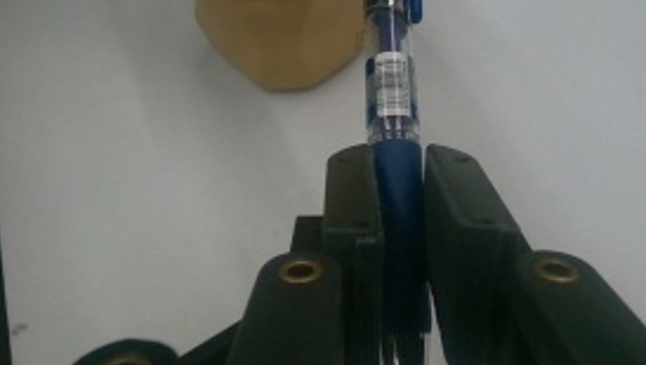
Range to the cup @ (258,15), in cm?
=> 18.7 cm
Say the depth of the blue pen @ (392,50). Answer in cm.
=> 9.3 cm
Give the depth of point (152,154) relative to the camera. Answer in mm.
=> 217 mm
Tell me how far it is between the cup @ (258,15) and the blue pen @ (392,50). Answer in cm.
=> 10.8 cm
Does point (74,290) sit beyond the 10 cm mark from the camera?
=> yes
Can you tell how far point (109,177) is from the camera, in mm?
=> 213 mm
